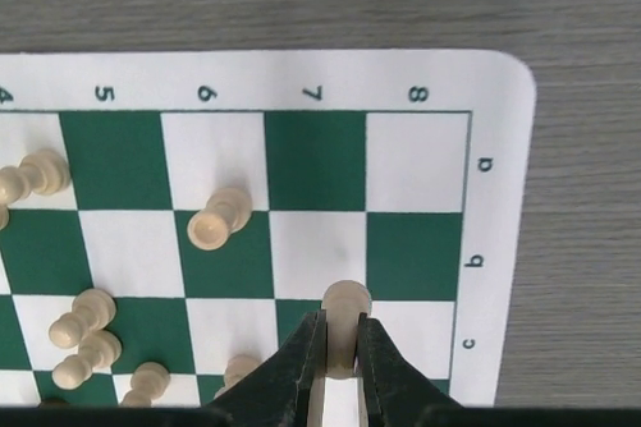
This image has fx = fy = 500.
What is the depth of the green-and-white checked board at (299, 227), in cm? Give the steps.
True size ≈ 20.0 cm
Endpoints: (6, 229), (518, 227)
Apparent size = √((518 − 6)² + (229 − 227)²) = 512 px
Depth = focal length × true size ÷ apparent size = 500 × 20.0 ÷ 512 = 19.5 cm
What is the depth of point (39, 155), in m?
0.18
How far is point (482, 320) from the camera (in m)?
0.21
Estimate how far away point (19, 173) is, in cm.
16.8
